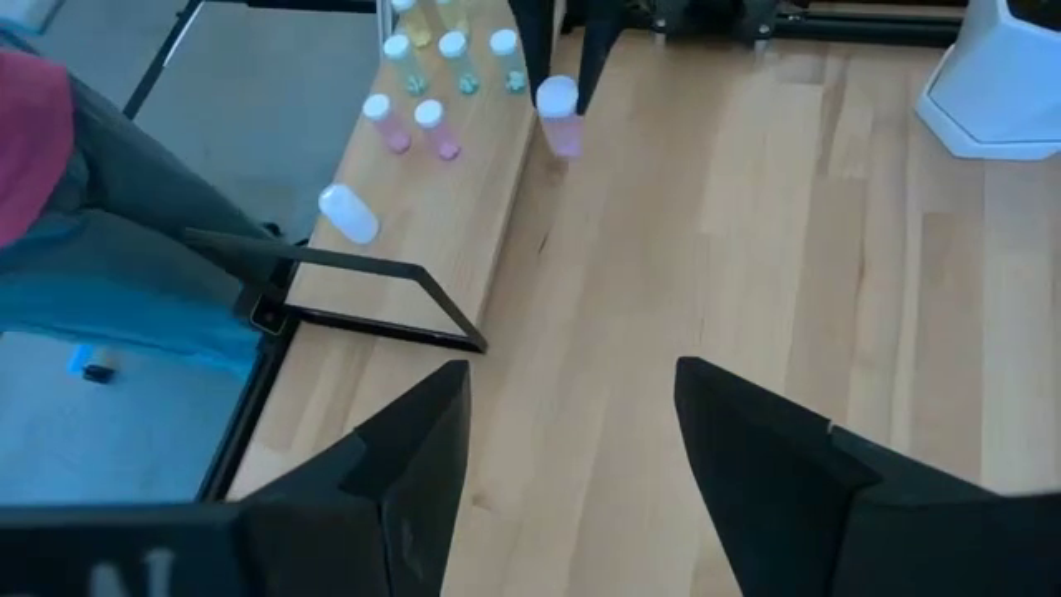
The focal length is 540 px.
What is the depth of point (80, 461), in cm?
150.9
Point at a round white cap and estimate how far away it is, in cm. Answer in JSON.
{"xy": [557, 90], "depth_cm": 33.7}
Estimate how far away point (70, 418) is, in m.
1.573
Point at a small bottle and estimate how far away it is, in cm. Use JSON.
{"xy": [428, 115], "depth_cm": 49.2}
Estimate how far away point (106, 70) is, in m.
2.195
